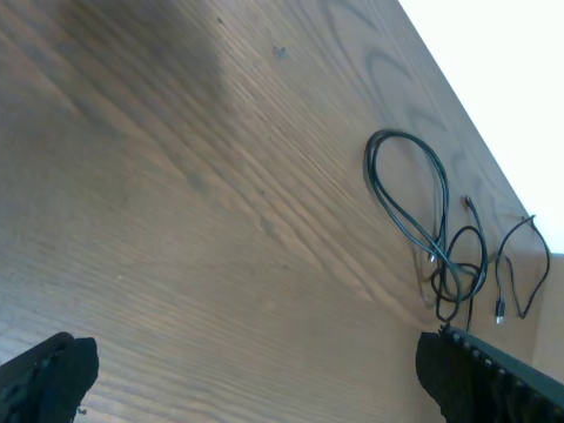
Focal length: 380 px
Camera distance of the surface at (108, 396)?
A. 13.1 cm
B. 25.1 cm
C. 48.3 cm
B.
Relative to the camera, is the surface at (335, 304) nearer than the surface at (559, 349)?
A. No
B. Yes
B.
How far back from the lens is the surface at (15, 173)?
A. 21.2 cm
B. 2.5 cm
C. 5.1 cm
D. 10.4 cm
A.
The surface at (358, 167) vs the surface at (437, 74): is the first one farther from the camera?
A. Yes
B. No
B.
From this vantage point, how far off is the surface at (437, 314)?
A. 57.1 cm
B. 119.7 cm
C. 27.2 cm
A.
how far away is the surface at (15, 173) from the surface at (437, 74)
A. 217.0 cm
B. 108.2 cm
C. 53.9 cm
C.
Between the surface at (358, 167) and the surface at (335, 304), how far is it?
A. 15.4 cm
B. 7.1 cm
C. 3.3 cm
A.
